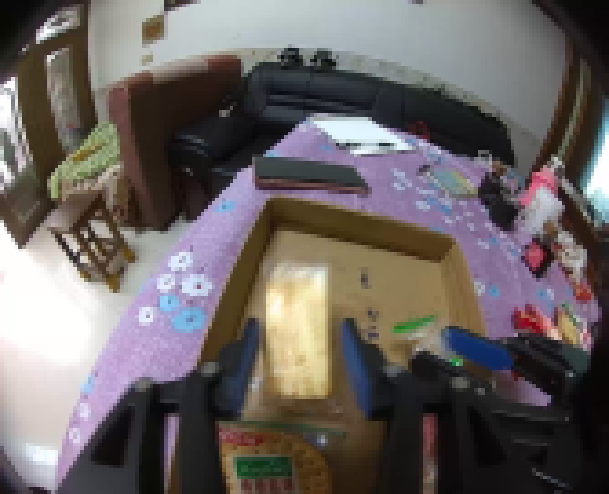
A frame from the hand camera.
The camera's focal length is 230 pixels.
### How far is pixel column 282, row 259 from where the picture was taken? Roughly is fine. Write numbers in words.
Two hundred seventeen millimetres.

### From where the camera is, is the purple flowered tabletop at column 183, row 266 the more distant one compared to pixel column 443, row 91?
No.

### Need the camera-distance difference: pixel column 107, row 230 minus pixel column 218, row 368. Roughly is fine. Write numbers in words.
One thousand one hundred one millimetres.

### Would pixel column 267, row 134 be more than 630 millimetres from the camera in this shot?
Yes.

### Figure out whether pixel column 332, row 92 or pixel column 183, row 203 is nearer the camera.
Pixel column 332, row 92.

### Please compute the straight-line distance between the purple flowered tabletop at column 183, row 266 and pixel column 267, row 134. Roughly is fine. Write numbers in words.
One thousand three hundred twenty-five millimetres.

